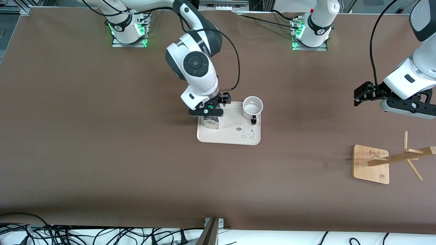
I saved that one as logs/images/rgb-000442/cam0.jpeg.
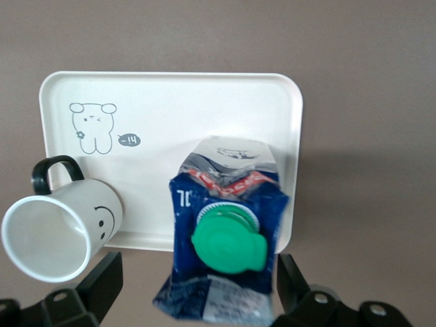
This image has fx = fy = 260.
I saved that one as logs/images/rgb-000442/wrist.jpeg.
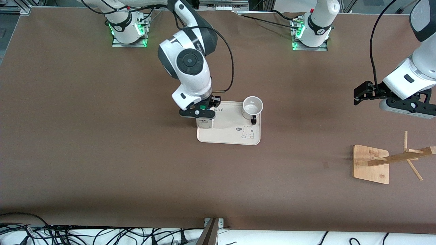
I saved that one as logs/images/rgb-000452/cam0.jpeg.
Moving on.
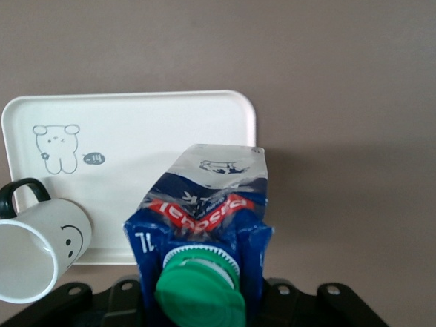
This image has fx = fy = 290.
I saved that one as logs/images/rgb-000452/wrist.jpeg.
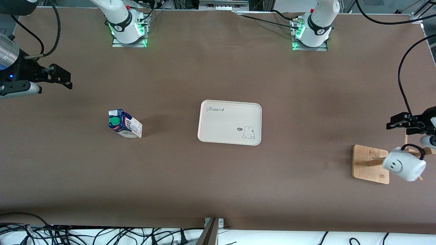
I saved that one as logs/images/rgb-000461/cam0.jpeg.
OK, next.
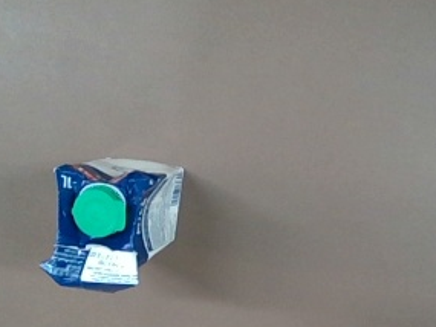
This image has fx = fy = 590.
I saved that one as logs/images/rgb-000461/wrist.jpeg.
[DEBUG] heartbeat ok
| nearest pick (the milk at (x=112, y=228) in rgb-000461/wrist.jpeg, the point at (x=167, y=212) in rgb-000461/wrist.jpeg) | the milk at (x=112, y=228) in rgb-000461/wrist.jpeg |
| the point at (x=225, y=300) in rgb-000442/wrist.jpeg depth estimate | 13.1 cm |
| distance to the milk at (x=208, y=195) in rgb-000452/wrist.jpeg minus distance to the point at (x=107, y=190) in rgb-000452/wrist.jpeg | -21.1 cm |
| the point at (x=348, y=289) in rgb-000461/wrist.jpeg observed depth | 56.0 cm |
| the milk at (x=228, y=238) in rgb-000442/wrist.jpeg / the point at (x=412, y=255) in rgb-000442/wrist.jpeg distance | 32.1 cm |
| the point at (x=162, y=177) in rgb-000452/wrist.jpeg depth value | 18.7 cm |
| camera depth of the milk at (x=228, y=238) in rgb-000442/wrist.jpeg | 12.5 cm |
